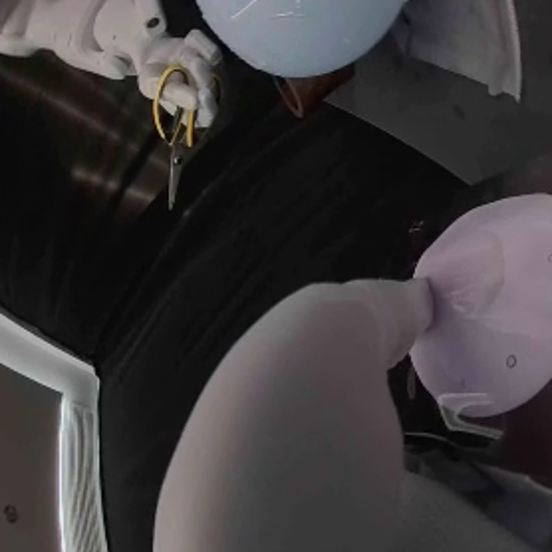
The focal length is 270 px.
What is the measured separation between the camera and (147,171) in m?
1.201

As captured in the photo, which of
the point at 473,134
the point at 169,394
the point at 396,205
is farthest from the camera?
the point at 169,394

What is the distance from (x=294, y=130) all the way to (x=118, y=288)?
1.088m

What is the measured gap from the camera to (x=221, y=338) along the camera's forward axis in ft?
3.113

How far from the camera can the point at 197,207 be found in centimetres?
136.2

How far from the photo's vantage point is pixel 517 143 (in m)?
0.181

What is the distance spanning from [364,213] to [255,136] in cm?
76.5

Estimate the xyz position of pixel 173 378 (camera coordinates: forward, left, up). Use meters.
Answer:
(1.048, 0.427, -0.308)

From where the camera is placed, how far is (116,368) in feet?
4.782

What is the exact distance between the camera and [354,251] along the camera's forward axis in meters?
0.754

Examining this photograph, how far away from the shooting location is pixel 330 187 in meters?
0.929

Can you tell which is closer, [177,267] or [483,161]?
[483,161]

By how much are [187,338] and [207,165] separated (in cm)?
65.9

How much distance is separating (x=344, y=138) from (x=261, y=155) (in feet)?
1.398

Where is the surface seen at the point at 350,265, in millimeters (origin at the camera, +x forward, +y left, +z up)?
(741, -207, 28)

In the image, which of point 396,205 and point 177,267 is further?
point 177,267

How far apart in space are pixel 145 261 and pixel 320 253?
0.999 metres

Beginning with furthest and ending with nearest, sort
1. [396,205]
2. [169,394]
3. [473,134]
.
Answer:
[169,394], [396,205], [473,134]

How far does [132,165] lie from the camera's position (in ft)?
3.789

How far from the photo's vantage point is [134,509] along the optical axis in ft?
3.141

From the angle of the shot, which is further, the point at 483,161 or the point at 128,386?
the point at 128,386

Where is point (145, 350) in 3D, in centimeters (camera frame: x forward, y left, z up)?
(127.6, 65.5, -26.2)

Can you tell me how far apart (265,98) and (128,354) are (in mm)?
1252
